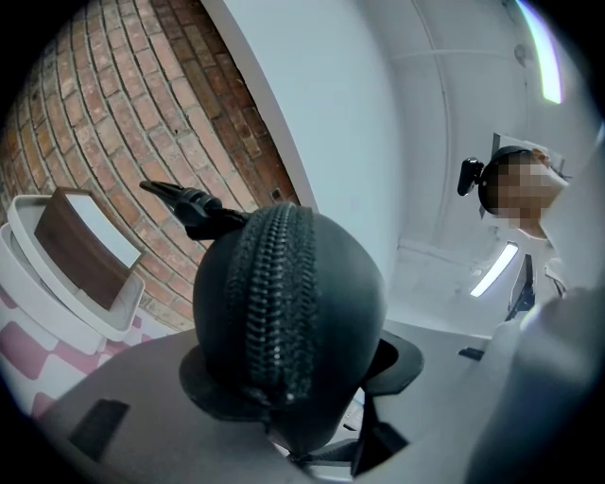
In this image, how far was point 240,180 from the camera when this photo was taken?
0.421 m

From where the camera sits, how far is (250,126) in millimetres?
374

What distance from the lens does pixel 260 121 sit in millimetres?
387

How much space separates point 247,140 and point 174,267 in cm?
46.0

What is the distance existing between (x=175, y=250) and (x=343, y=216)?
0.647 m

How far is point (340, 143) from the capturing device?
48.2 cm

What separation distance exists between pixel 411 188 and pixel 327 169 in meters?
1.495

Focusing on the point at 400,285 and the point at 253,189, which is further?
the point at 400,285

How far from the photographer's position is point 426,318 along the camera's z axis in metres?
1.949

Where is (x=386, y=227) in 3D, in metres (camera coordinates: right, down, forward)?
(0.742, -0.153, 1.145)

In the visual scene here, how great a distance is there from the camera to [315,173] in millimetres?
445

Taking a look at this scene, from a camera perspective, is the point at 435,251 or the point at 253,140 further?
the point at 435,251

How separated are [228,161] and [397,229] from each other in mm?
1750

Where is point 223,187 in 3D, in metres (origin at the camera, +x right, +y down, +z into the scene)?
(-0.239, -0.176, 0.392)

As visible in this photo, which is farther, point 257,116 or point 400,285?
point 400,285

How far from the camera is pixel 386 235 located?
1.207 metres

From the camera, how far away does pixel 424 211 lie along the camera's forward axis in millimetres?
1351
